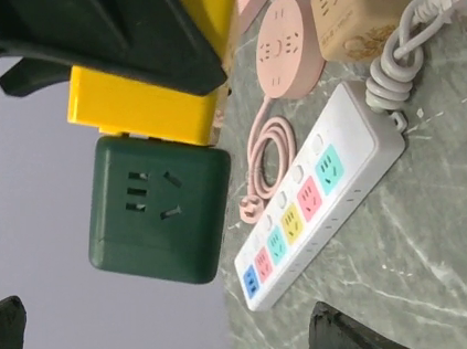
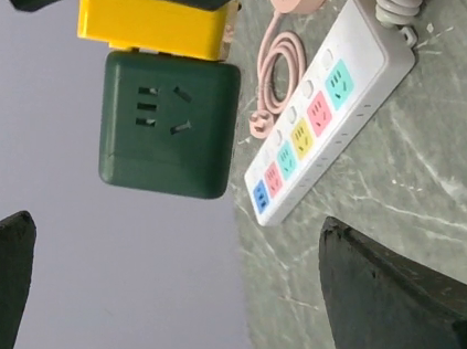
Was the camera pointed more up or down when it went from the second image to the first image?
up
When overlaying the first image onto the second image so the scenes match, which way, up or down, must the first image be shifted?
up
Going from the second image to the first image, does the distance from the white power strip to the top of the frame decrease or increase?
increase
